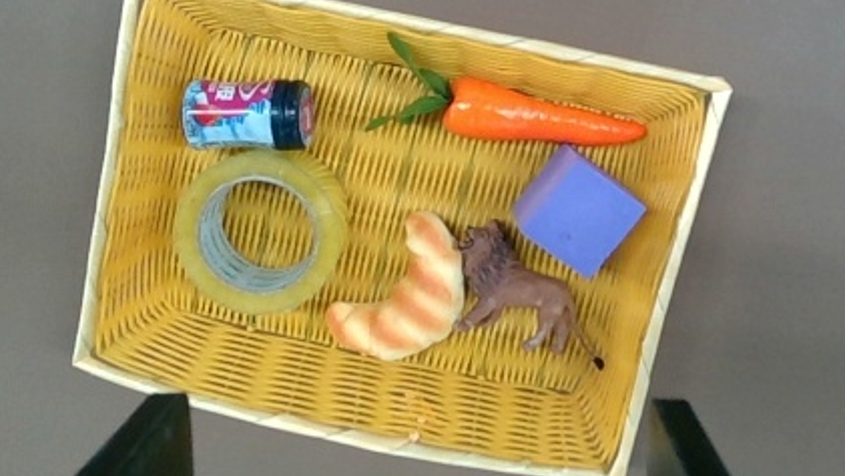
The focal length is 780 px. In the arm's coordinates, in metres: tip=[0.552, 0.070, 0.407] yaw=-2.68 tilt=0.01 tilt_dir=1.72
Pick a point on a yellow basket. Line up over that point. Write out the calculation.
Yellow basket: pixel (484, 402)
Where the gripper would land: (459, 148)
Gap right in the picture: about 0.017 m
Gap up in the picture: about -0.186 m
Picture right, in the arm's axes = (cos(yaw), sin(yaw)) = (cos(-2.68), sin(-2.68)) = (-0.895, -0.445)
Picture up, in the arm's axes = (-sin(yaw), cos(yaw)) = (0.445, -0.895)
Move = gap right * picture right + gap up * picture up = 0.017 * (-0.895, -0.445) + (-0.186) * (0.445, -0.895) = (-0.098, 0.159) m
Target = tip + move = (0.552, 0.070) + (-0.098, 0.159) = (0.454, 0.229) m
Distance to move = sqrt((-0.098)^2 + 0.159^2) = 0.187 m
Lined up before the move (within 0.02 m)? 0.187 >= 0.02, so no
